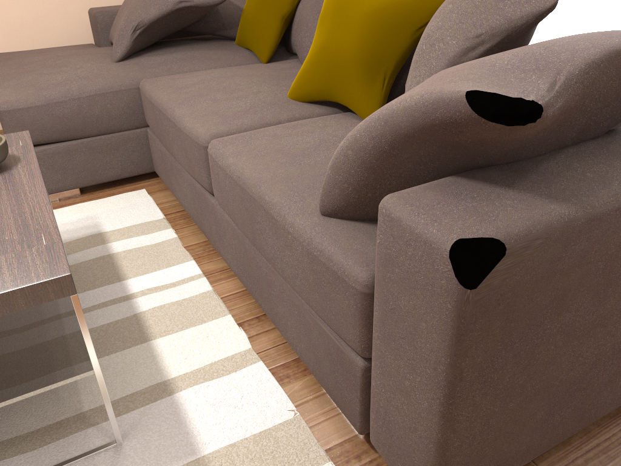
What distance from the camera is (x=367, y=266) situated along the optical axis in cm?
118

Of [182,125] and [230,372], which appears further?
[182,125]

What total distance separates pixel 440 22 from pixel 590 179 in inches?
28.1

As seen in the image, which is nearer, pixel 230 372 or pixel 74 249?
pixel 230 372

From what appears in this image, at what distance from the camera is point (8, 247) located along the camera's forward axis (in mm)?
1269

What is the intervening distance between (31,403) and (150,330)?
414mm

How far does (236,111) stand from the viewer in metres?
2.12

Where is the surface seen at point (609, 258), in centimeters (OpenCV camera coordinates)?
(58, 5, 104)

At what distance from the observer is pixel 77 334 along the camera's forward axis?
56.5 inches

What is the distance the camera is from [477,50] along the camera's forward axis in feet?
4.68

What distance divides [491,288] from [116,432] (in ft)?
3.49

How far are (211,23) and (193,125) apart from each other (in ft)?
4.88

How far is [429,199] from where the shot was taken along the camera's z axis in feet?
3.24

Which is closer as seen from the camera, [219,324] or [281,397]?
[281,397]

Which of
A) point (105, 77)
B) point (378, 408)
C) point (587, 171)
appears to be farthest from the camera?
point (105, 77)

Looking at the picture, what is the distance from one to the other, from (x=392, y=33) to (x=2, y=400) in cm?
160

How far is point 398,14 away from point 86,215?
1.71 metres

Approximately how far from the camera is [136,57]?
296cm

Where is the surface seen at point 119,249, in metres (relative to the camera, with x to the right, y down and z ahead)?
(-0.82, 0.07, 2.32)

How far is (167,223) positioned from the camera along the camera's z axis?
252 centimetres

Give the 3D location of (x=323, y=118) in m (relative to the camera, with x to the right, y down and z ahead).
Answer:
(0.05, -0.44, 2.05)

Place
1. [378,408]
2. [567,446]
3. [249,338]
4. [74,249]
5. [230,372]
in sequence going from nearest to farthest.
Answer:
[378,408]
[567,446]
[230,372]
[249,338]
[74,249]

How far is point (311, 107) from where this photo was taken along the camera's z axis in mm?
2165
